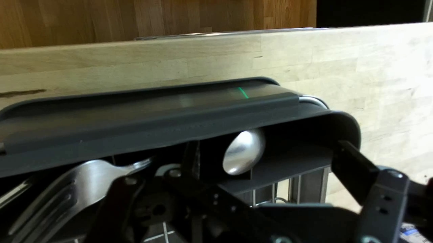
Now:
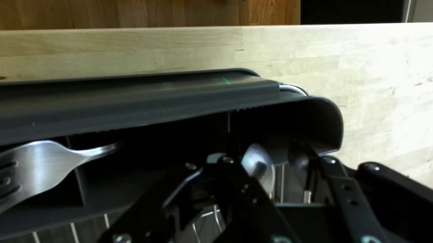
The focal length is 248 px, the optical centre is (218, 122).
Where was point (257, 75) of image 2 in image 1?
[275, 82]
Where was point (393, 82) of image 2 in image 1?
[412, 83]
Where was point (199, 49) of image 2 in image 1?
[219, 57]
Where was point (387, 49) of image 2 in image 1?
[407, 50]
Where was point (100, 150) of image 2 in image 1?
[138, 164]
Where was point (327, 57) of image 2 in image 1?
[345, 60]
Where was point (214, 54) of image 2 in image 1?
[234, 62]
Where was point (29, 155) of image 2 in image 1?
[83, 173]
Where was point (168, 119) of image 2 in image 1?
[199, 138]
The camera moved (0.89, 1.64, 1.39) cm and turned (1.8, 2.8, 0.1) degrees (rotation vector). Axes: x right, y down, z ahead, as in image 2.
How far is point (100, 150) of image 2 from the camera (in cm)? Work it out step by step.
Same point in image 1: (138, 164)
Lens distortion: small
Corrected for the turn = (138, 164) rotated by (-1.8, -2.8, -0.1) degrees = (124, 173)
Shift in x = 124 - 100 = 24 px
Pixels from centre = 124 - 218 = -94 px
Depth = (focal length · move right - pixels from centre · move ahead) / shift = (248 · 0.89 - (-94) · 1.39) / 24 = (220.72 - (-130.66)) / 24 = 351.38 / 24 = 14.6 cm
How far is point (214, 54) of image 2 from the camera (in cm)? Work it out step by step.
Same point in image 1: (234, 62)
Lens distortion: small
Corrected for the turn = (234, 62) rotated by (-1.8, -2.8, -0.1) degrees = (222, 70)
Shift in y = 70 - 54 = 16 px
Pixels from centre = 70 - 122 = -52 px
Depth = (focal length · move down - pixels from centre · move ahead) / shift = (248 · 1.64 - (-52) · 1.39) / 16 = (406.72 - (-72.28)) / 16 = 479 / 16 = 29.9 cm
